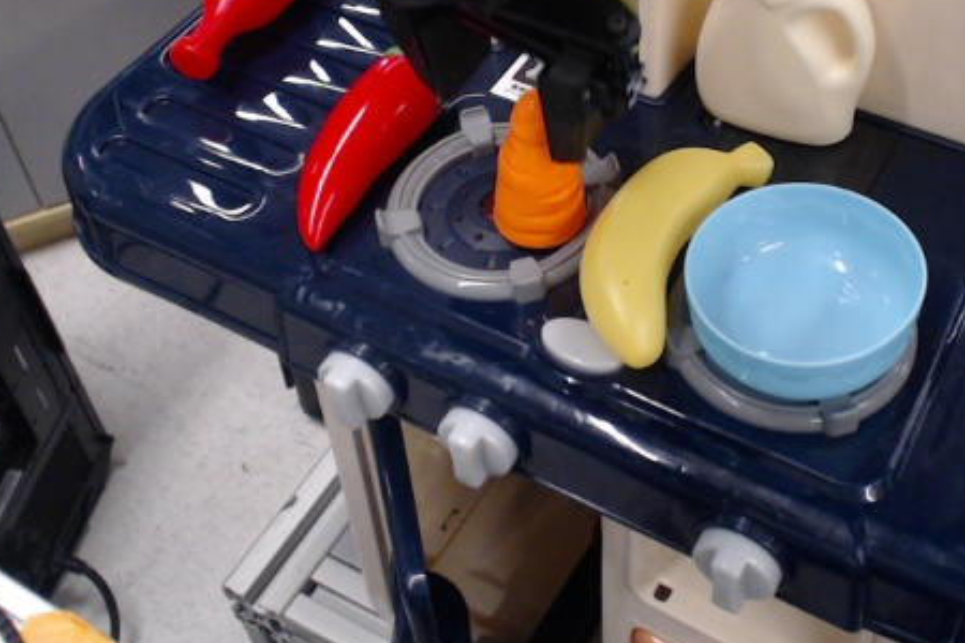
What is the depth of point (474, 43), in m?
0.428
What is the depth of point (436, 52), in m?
0.411
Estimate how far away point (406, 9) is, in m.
0.387
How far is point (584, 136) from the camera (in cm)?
38.7
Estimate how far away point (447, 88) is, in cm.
42.5
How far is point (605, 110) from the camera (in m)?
0.410
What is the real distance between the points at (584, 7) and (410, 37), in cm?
6.9
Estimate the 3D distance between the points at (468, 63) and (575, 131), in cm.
6.4
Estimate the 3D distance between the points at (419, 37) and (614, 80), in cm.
7.1
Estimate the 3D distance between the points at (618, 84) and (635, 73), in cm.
0.6
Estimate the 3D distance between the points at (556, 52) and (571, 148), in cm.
3.7
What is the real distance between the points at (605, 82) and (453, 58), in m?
0.073
